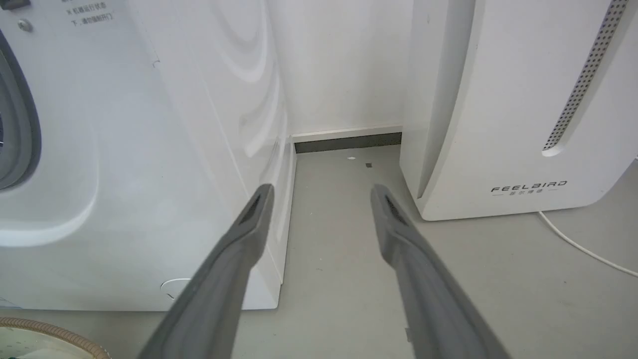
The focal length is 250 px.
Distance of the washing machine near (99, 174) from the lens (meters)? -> The camera is 0.227 m from the washing machine near (99, 174).
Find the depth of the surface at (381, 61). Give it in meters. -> Estimated at 0.641 m.
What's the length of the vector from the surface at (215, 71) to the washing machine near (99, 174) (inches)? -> They're about 5.9 in apart.
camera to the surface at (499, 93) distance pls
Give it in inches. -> I'd say 13.1 in.
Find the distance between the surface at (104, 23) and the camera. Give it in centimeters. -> Looks like 14.9 cm.
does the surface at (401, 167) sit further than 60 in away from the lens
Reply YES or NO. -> NO
